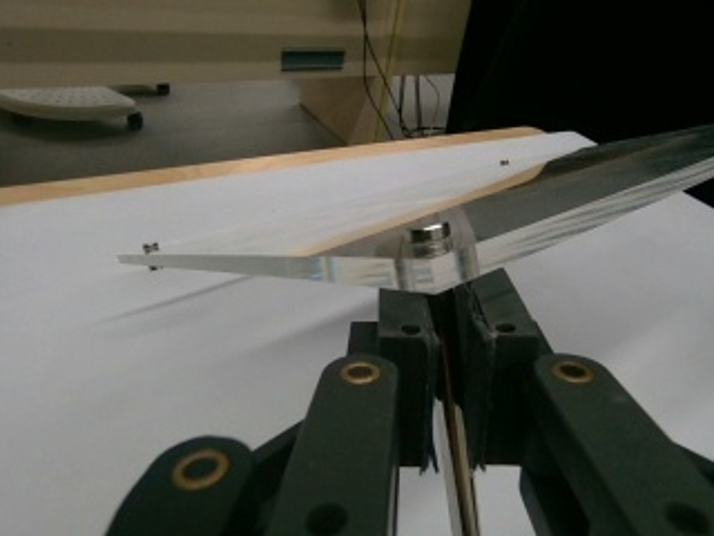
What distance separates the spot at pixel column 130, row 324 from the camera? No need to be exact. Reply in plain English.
Roughly 278 millimetres from the viewpoint.

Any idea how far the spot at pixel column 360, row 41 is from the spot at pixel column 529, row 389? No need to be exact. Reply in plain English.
Straight line: 1578 millimetres.

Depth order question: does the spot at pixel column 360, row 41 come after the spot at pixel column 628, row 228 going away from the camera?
Yes.

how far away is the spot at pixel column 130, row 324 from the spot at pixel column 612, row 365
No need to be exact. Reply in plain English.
About 296 millimetres, straight-line.

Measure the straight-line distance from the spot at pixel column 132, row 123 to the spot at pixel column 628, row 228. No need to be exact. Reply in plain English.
roughly 1631 millimetres

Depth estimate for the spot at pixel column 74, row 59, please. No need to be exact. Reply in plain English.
I'd say 1144 millimetres.

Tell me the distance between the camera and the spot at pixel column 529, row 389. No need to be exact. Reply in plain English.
It's roughly 71 millimetres from the lens.

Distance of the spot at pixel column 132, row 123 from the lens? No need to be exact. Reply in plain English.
I'd estimate 1653 millimetres.

